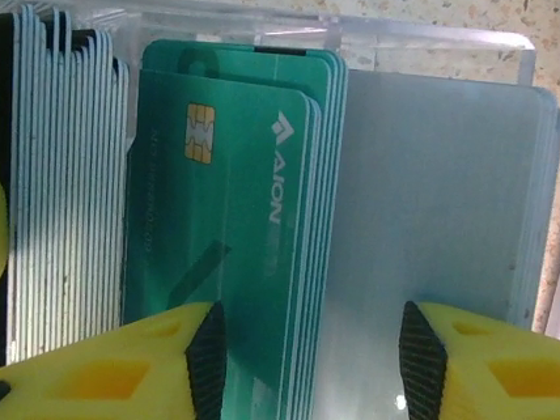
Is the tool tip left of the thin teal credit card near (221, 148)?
no

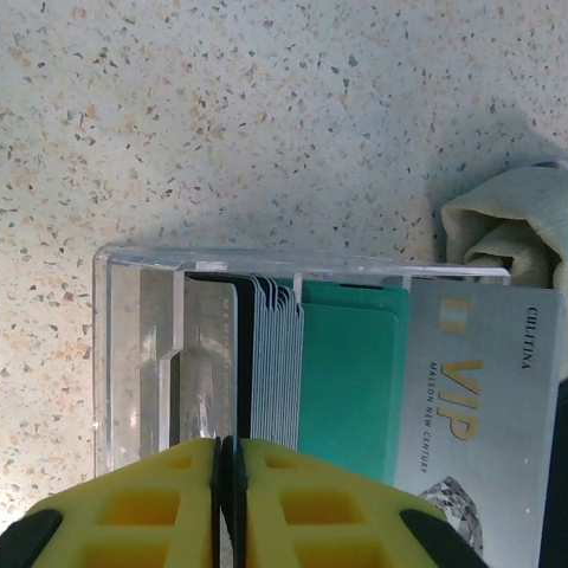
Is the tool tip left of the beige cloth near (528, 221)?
yes

